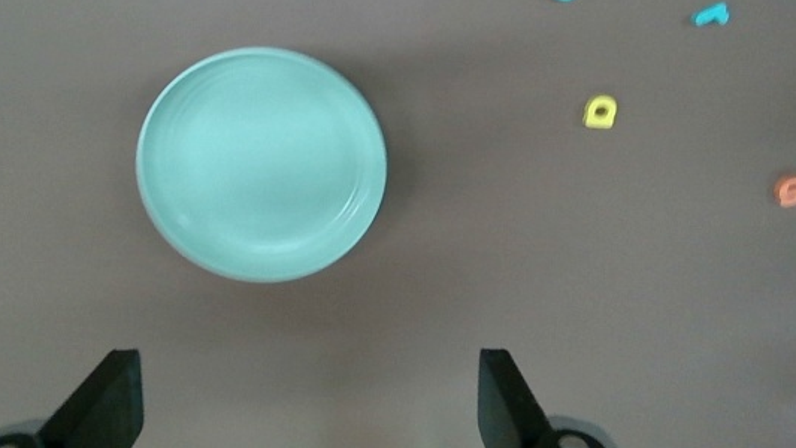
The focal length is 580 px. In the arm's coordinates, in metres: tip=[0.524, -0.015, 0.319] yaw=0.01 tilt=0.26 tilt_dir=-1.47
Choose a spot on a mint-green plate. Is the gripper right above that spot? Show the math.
Mint-green plate: at (262, 153)
Spot straight below the gripper: (323, 87)
Gap right in the image ≈ -0.053 m
Gap up in the image ≈ -0.055 m
Image right, in the arm's axes = (cos(yaw), sin(yaw)) = (cos(0.01), sin(0.01)) = (1.000, 0.010)
Image up, in the arm's axes = (-sin(yaw), cos(yaw)) = (-0.010, 1.000)
Move = gap right · image right + gap up · image up = -0.053 · (1.000, 0.010) + (-0.055) · (-0.010, 1.000) = (-0.052, -0.056) m
Goal = tip + move = (0.524, -0.015) + (-0.052, -0.056) = (0.472, -0.071) m
Distance to move = √((-0.052)² + (-0.056)²) = 0.076 m
Lined up (within 0.02 m)? 0.076 ≥ 0.02, so no
